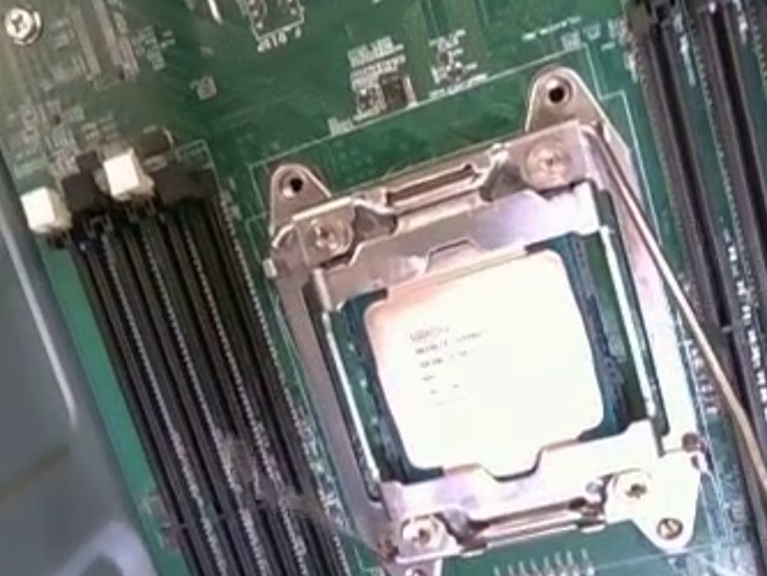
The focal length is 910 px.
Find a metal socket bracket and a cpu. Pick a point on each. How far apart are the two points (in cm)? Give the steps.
Metal socket bracket: pixel (441, 236), depth ≈ 18.3 cm
Cpu: pixel (484, 362), depth ≈ 18.8 cm
Difference in the image plane ≈ 2.7 cm
Depth difference = 18.8 - 18.3 = 0.5 cm
Straight-line distance = sqrt(difference in the image plane^2 + depth difference^2) = sqrt(2.7^2 + 0.5^2) = 2.7 cm
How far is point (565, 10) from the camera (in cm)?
17.3
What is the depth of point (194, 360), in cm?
21.0
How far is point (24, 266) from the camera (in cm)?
21.0
